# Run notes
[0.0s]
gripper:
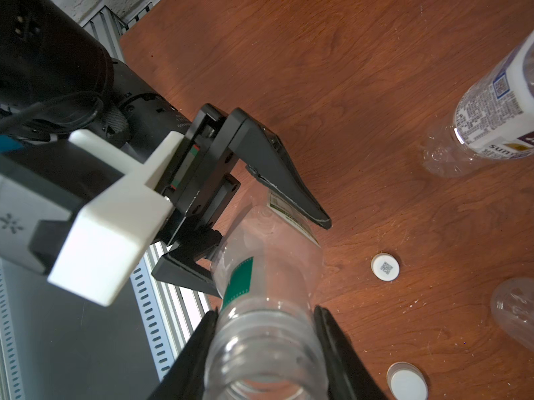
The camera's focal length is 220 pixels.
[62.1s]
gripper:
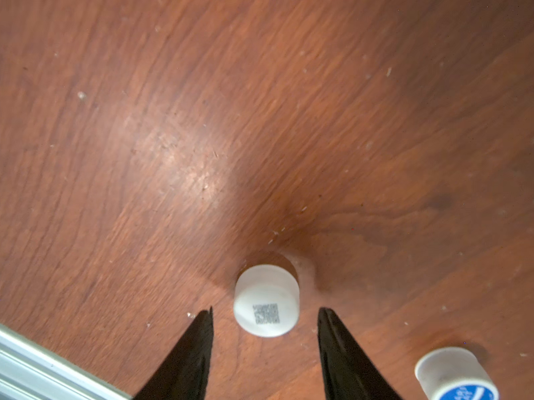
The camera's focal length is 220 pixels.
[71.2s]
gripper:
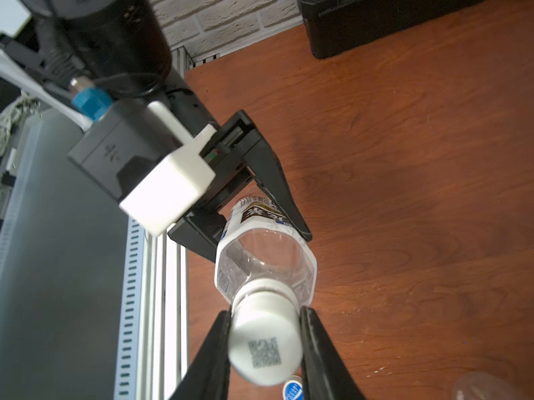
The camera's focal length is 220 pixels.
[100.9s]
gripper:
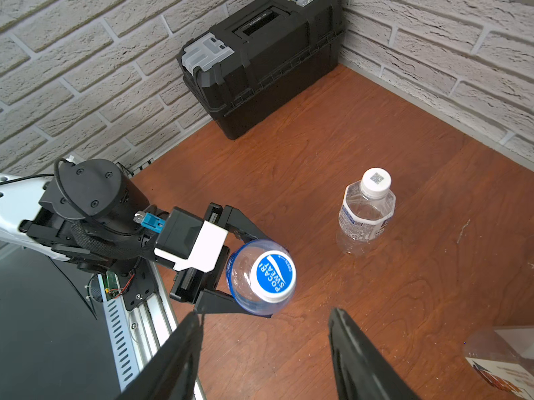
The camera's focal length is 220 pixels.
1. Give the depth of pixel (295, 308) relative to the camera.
40.8 centimeters
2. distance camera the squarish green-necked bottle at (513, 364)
24.4 centimeters
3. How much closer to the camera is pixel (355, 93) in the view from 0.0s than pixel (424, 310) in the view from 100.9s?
6.2 centimeters
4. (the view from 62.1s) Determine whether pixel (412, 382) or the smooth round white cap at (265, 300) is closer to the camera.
the smooth round white cap at (265, 300)
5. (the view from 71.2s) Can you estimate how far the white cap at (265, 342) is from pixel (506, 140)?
44.3 centimeters
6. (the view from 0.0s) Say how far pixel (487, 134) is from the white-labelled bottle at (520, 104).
3.1 centimeters
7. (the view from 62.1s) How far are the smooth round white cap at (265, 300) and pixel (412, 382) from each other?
11.1 centimeters
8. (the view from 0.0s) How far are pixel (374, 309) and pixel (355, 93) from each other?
26.9 centimeters
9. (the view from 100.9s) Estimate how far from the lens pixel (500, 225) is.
40.3 centimeters
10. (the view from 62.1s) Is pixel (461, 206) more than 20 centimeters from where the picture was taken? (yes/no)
no
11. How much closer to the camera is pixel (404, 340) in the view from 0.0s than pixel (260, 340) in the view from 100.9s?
11.9 centimeters
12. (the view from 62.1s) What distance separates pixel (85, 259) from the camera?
10.6 centimeters
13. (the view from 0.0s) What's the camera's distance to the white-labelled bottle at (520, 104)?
12.4 centimeters
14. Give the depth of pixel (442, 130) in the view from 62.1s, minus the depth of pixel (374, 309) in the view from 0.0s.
-21.2 centimeters
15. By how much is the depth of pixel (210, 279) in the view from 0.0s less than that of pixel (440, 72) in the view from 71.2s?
23.7 centimeters
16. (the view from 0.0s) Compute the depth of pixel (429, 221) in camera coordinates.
27.6 centimeters
